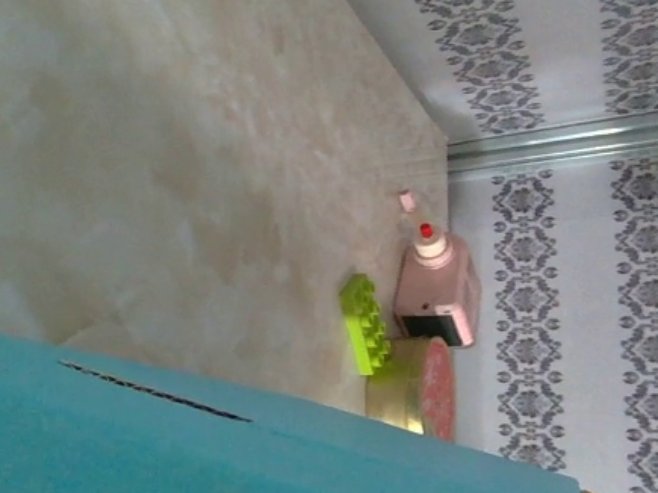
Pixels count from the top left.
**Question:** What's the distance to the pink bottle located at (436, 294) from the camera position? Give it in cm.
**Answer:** ~46.6 cm

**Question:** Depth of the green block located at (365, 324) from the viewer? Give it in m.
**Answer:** ~0.394 m

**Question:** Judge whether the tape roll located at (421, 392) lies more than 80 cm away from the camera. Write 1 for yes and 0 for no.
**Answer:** 0

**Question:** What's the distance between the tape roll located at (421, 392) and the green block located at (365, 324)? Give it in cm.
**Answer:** ~6.4 cm

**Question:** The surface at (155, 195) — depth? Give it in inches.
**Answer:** ~9.4 in

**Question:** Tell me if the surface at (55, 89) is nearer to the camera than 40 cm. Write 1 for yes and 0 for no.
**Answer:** 1

